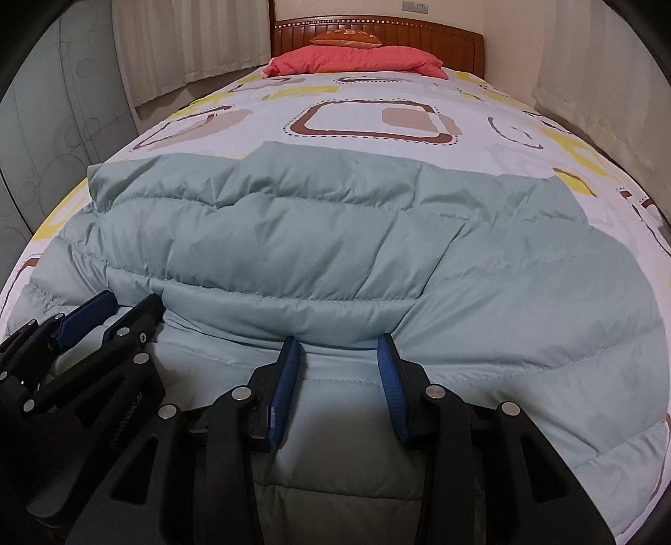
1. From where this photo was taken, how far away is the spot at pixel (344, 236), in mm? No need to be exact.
114
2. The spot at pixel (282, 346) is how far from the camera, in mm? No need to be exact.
107
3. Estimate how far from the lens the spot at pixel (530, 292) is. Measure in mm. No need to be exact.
98
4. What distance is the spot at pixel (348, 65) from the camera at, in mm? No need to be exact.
856
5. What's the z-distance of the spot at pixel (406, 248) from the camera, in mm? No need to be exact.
117
